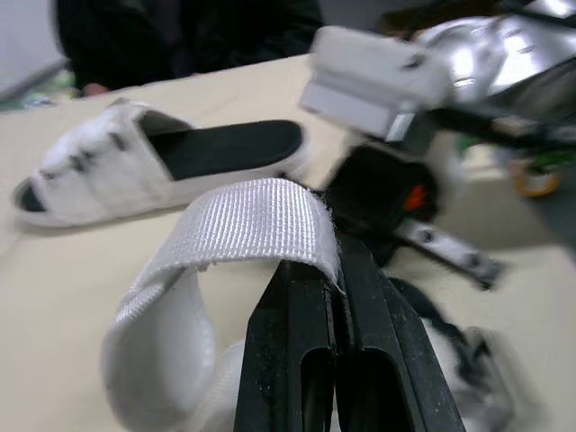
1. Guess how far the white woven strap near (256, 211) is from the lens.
7.2 cm.
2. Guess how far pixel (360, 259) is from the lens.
7.9 cm.
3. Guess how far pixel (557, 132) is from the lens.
10.7 cm.
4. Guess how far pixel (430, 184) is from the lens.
16.2 cm.
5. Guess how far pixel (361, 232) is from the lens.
16.1 cm.
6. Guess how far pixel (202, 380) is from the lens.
9.9 cm.
